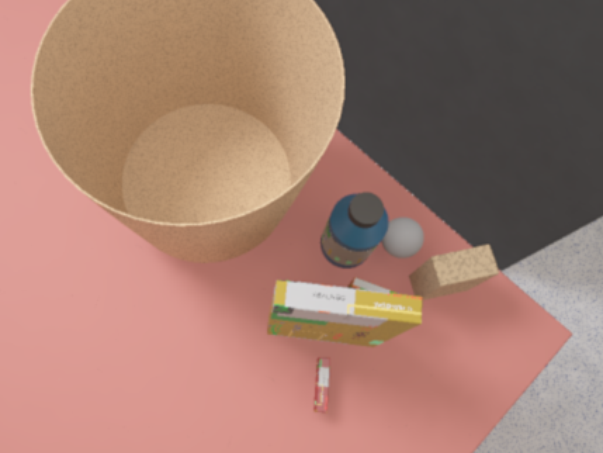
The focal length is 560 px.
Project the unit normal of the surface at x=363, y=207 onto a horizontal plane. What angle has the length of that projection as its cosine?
90°

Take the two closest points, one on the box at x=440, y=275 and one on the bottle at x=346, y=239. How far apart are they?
4.6 cm

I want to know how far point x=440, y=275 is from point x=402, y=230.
6.9 cm

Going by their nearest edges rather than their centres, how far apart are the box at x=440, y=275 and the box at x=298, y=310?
5.2 cm

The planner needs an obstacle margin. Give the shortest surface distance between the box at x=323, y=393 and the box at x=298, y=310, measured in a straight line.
1.8 cm

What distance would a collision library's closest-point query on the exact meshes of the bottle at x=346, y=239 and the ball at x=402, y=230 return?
0.6 cm

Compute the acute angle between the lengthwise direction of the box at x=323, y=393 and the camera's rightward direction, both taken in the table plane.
86°

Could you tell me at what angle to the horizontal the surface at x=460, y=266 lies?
0°

